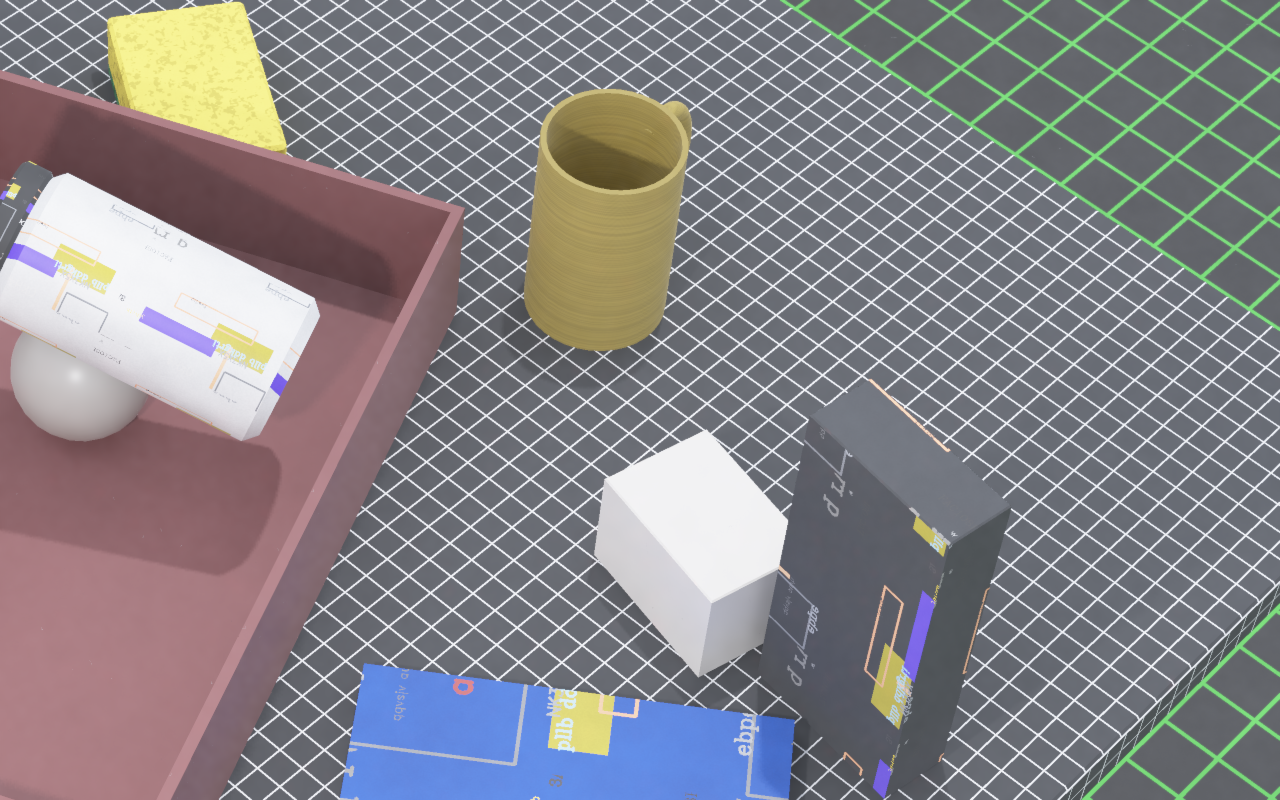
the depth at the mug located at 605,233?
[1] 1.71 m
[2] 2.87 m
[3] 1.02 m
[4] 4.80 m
[1]
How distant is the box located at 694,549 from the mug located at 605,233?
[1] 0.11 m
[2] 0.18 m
[2]
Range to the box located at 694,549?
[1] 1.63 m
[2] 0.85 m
[1]
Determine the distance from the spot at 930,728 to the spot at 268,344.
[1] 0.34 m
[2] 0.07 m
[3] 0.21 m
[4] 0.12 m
[1]
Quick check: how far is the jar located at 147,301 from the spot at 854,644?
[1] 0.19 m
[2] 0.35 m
[2]
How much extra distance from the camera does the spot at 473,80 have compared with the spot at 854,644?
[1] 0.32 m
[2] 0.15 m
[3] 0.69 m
[1]
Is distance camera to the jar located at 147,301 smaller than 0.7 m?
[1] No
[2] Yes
[1]
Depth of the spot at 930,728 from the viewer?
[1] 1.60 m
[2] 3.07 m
[1]
